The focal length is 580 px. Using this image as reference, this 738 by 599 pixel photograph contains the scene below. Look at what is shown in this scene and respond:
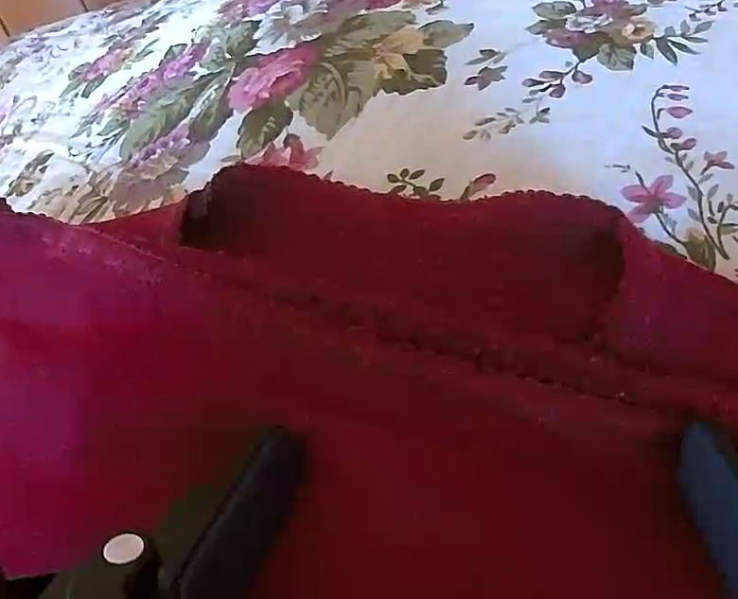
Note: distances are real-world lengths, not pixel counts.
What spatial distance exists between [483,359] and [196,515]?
0.234 feet

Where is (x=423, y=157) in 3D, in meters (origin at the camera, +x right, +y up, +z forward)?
(0.019, 0.052, 0.209)

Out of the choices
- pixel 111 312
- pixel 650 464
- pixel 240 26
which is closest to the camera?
pixel 650 464

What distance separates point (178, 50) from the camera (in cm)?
36.4

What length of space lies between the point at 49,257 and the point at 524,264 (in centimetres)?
16.5

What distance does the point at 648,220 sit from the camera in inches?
6.23

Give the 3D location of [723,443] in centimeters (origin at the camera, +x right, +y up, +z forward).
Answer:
(6.6, -2.8, 9.2)

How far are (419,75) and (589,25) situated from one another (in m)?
0.081

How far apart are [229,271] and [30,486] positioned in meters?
0.090

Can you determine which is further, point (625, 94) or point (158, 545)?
point (625, 94)

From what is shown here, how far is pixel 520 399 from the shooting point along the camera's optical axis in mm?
120

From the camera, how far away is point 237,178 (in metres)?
0.201

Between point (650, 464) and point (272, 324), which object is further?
point (272, 324)

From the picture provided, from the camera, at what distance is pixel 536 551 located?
0.332 feet

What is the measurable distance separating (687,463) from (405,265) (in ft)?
0.297

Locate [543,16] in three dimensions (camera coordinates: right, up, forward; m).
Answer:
(0.077, 0.134, 0.240)

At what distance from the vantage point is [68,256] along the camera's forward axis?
185mm

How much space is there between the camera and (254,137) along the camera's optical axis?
0.261 m

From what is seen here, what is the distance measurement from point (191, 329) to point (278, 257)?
0.125ft

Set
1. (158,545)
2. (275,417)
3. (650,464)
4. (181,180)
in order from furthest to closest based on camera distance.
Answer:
(181,180) > (275,417) > (650,464) > (158,545)

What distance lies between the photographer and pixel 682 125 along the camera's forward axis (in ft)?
0.569

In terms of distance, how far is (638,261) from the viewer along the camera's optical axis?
126 millimetres

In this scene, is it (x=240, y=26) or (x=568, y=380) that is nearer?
(x=568, y=380)
